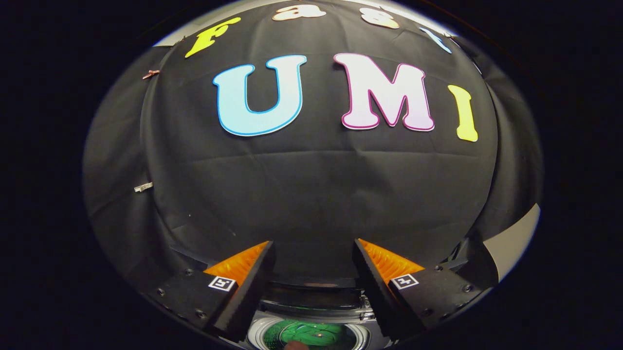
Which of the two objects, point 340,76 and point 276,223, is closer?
point 340,76

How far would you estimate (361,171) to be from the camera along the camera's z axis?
48.2cm

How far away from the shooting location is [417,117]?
0.417m

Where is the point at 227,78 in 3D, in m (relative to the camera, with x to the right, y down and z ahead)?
(-0.313, -0.418, 0.373)

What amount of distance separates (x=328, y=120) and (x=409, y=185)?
0.372 m

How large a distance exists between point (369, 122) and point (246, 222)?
23.28 inches

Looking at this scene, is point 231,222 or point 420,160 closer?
point 420,160

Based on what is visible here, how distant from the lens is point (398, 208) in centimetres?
52.6

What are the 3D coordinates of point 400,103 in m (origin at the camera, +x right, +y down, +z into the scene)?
(0.274, -0.290, 0.404)

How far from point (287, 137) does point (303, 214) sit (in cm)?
29.5

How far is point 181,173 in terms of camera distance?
0.489m

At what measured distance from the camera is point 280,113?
426mm

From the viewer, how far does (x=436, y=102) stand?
1.275 ft

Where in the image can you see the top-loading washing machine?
(311, 313)

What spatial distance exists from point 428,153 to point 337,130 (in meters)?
0.343

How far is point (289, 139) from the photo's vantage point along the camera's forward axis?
45.2cm

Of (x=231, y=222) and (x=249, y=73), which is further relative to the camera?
(x=231, y=222)

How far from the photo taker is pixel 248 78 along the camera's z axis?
0.381 metres
